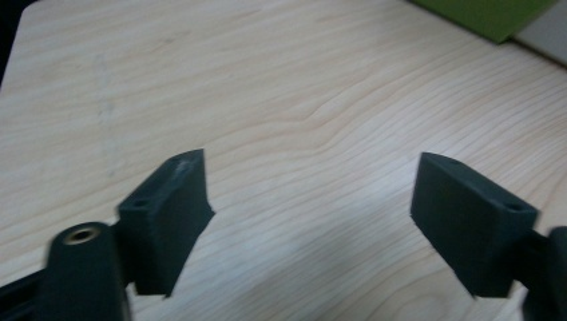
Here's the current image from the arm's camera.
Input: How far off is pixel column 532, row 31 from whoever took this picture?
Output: ~19.5 centimetres.
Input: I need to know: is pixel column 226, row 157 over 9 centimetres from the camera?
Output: Yes.
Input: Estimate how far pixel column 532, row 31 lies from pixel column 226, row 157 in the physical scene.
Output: ~22.0 centimetres.
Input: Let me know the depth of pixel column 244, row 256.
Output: ~13.4 centimetres.
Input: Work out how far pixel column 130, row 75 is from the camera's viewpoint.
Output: ~23.7 centimetres.
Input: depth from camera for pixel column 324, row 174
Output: ~15.8 centimetres.
